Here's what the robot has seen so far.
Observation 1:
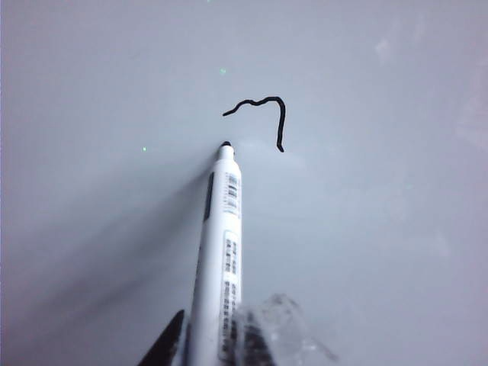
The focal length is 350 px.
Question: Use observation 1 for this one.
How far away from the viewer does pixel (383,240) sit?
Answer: The depth is 0.172 meters.

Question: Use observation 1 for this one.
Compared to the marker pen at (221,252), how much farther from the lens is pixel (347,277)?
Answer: by 0.074 meters

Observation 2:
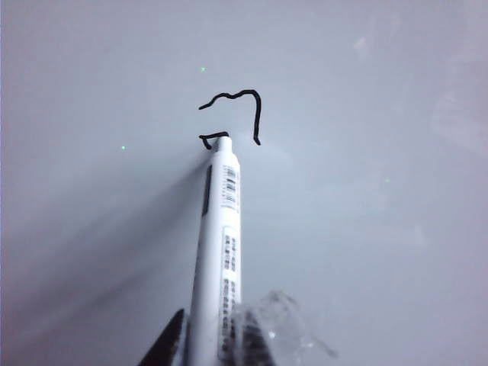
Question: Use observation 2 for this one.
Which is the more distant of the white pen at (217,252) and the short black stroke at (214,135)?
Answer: My answer is the short black stroke.

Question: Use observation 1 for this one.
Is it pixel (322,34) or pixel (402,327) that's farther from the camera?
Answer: Pixel (402,327) is more distant.

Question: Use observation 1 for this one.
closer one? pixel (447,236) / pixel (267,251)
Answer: Pixel (447,236) sits closer.

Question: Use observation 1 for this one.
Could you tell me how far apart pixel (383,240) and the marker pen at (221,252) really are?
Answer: They're about 0.098 meters apart.

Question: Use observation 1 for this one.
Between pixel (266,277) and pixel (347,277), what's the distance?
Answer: About 0.043 meters.

